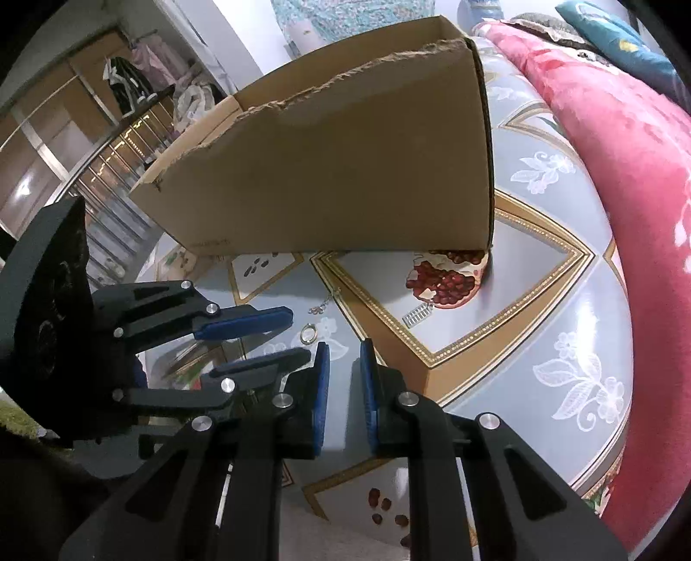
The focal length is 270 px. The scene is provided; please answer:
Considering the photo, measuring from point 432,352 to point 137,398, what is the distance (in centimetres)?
14.6

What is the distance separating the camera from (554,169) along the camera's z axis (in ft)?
0.433

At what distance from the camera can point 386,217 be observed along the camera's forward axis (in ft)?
0.456

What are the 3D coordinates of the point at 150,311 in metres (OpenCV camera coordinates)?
(-0.116, 0.016, 0.129)

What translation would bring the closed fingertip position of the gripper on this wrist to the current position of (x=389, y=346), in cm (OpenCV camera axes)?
(2.4, -0.4, 0.7)

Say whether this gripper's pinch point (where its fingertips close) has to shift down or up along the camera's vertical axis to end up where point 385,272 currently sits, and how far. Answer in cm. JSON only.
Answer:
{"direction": "up", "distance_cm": 4.5}

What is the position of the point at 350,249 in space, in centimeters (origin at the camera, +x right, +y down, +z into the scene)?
(0.6, -2.4, 18.0)

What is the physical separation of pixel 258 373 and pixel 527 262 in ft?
0.510

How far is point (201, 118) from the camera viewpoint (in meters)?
0.255

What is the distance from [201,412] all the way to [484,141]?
0.535 feet

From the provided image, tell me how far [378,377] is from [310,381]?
25 mm

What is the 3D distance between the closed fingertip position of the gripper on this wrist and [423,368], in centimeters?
4.0

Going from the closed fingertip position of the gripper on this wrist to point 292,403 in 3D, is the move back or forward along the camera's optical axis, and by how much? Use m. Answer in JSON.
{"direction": "back", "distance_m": 0.051}

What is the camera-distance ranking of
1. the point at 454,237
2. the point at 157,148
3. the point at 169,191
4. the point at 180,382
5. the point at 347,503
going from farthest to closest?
the point at 157,148 → the point at 180,382 → the point at 169,191 → the point at 454,237 → the point at 347,503

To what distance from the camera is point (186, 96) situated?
4.789ft

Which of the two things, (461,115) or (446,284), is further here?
(446,284)

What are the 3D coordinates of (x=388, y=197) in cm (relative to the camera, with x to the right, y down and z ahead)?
(2.3, -4.4, 12.6)

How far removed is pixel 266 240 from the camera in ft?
0.647

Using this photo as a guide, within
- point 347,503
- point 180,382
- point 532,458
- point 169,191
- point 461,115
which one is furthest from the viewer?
point 180,382

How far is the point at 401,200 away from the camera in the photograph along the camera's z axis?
12.5cm

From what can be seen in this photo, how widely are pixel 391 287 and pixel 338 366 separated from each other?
0.055 metres

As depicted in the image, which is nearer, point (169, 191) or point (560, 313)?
point (560, 313)

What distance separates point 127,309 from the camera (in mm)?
119

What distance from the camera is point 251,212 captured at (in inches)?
6.62

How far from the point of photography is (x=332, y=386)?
13.7 cm
